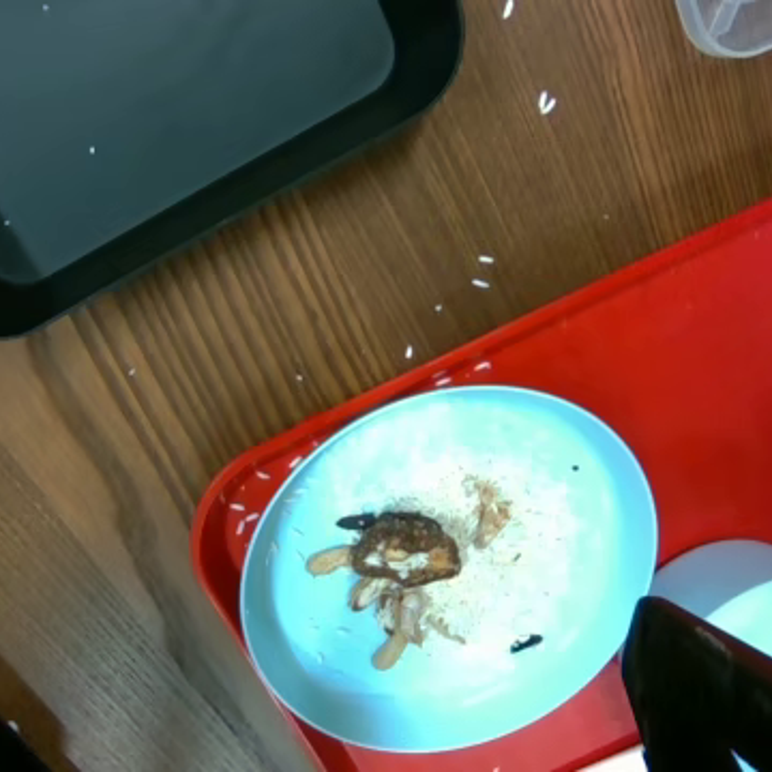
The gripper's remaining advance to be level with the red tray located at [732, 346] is 21 cm.
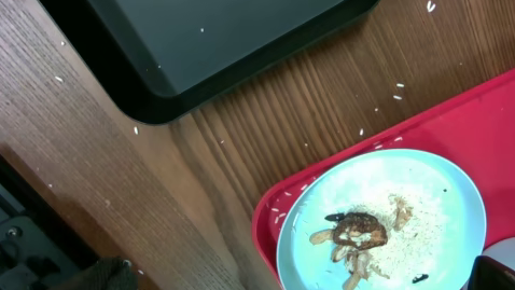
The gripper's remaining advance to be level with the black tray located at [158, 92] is 17 cm.
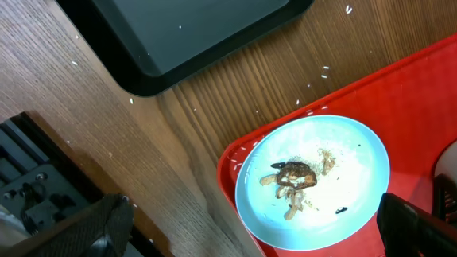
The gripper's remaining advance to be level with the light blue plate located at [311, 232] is 16 cm.
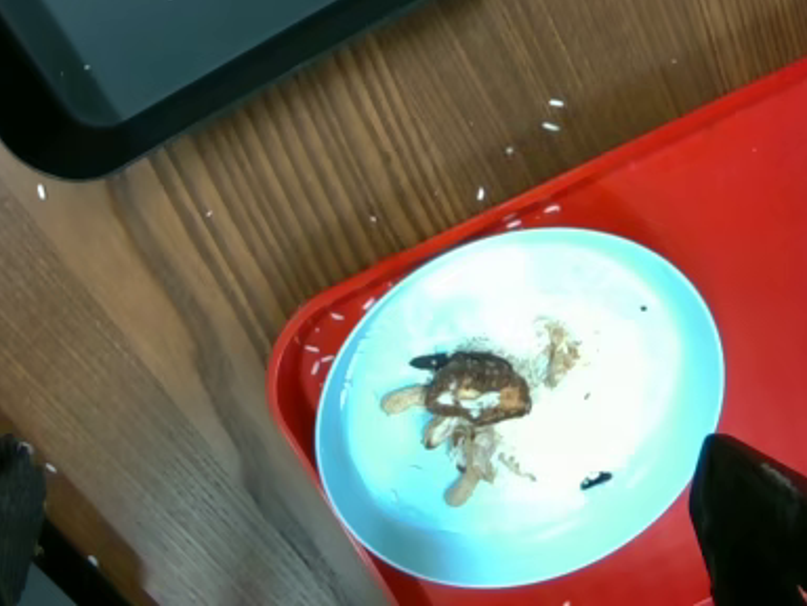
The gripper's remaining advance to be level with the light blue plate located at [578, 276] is 18 cm.
